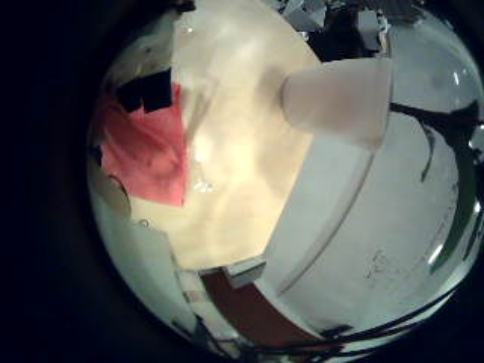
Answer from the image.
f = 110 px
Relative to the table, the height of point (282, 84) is 0.0 cm.
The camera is 22.0 cm above the table.
